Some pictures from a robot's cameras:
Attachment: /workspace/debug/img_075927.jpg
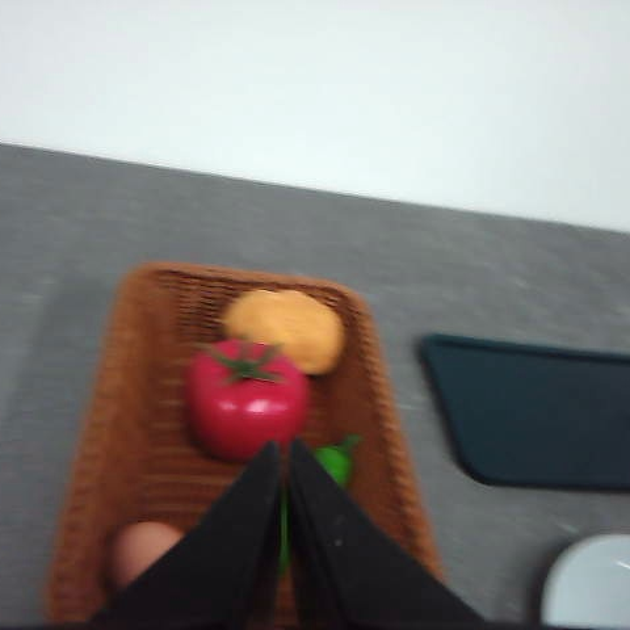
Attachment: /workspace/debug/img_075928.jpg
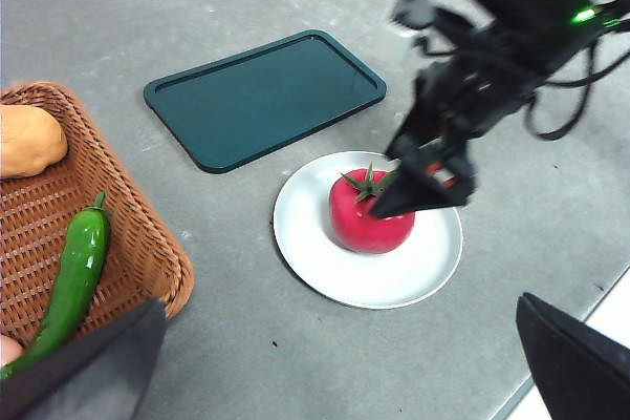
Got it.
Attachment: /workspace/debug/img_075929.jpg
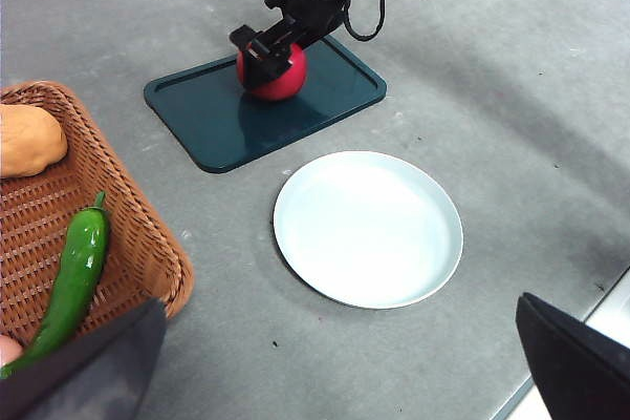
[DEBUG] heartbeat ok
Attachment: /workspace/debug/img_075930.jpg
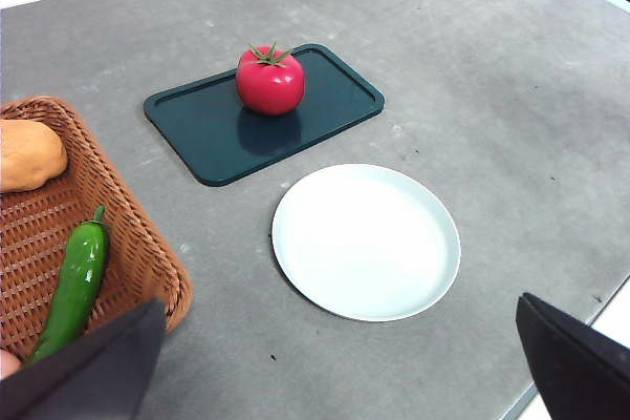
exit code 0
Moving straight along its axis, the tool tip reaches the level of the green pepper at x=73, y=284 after 21.9 centimeters.
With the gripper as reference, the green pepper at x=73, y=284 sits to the left.
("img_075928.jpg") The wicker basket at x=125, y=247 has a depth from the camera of 40.3 centimeters.
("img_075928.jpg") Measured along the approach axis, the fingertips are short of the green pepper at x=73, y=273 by 22.0 centimeters.
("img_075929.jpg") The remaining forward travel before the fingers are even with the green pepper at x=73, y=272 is 22.0 centimeters.
